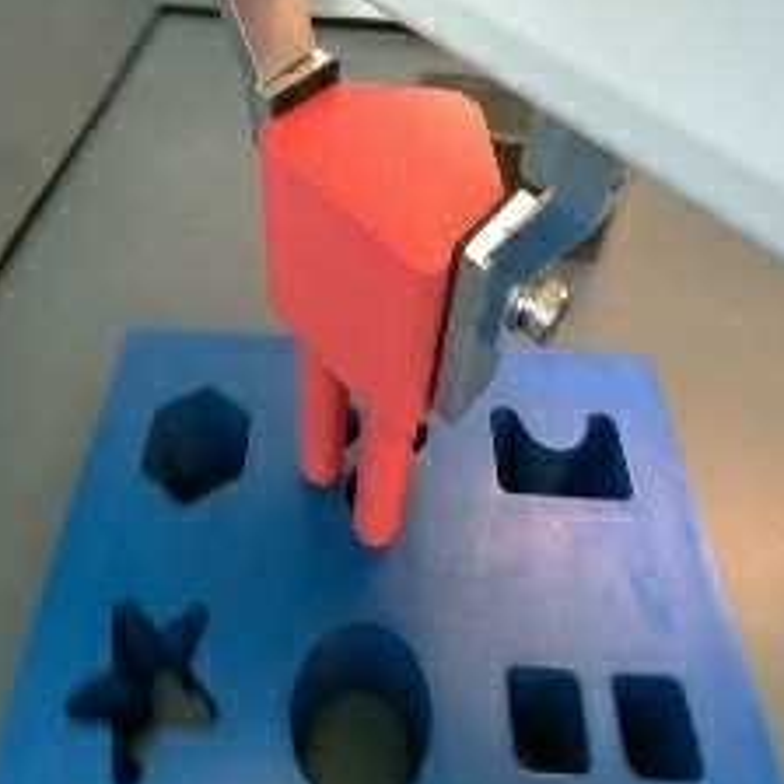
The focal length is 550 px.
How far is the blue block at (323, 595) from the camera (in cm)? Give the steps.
Real size ≈ 22.7 cm
Opposite edges: (47, 595), (722, 595)
Apparent size = 722 - 47 = 675 px
Depth = focal length × real size / apparent size = 550 × 22.7 / 675 = 18.5 cm
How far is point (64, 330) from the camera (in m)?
0.312
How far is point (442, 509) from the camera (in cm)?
19.9
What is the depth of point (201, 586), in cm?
18.4
